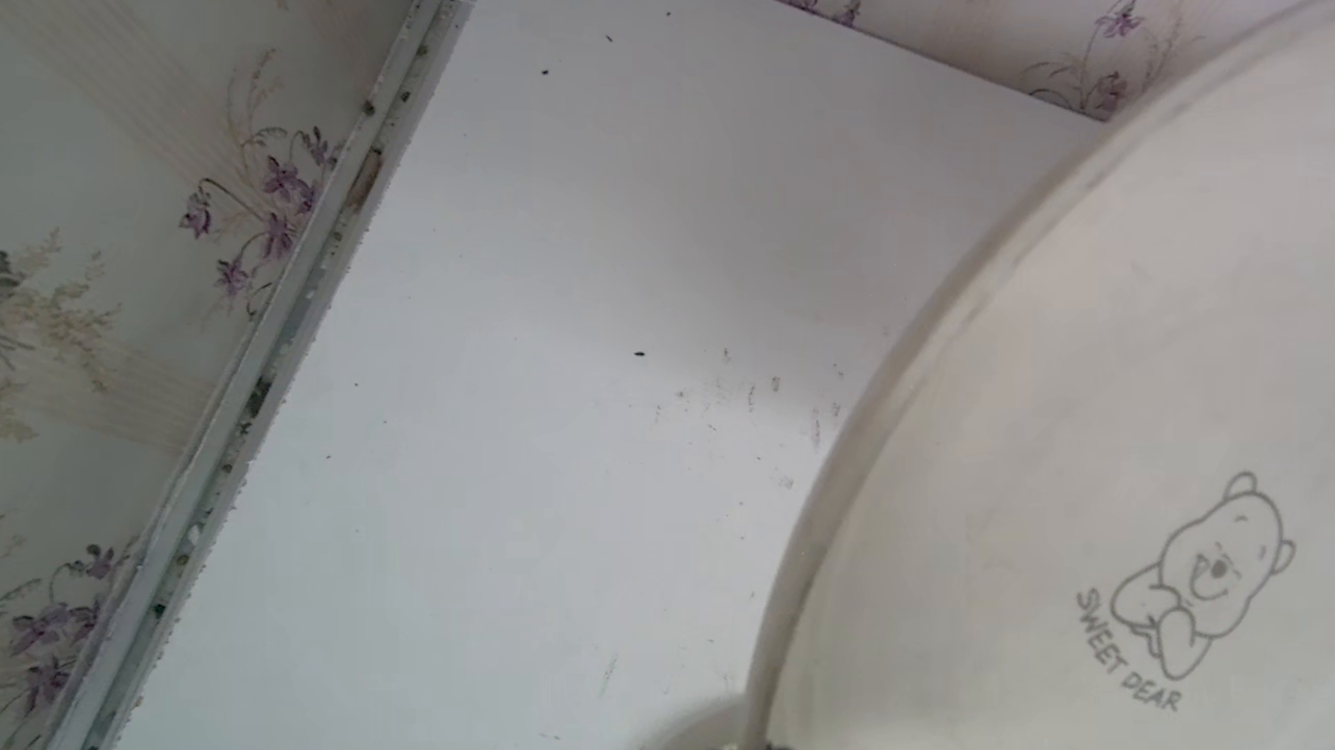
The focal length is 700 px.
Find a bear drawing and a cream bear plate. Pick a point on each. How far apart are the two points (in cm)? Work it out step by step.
Bear drawing: at (1184, 600), depth: about 13.1 cm
Cream bear plate: at (1260, 506), depth: about 12.9 cm
Difference in the image plane: about 2.1 cm
Depth difference = 13.1 - 12.9 = 0.2 cm
Total distance = sqrt(difference in the image plane^2 + depth difference^2) = sqrt(2.1^2 + 0.2^2) = 2.1 cm
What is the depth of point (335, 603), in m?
0.32
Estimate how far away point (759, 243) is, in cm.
38.9
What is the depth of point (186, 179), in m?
0.33
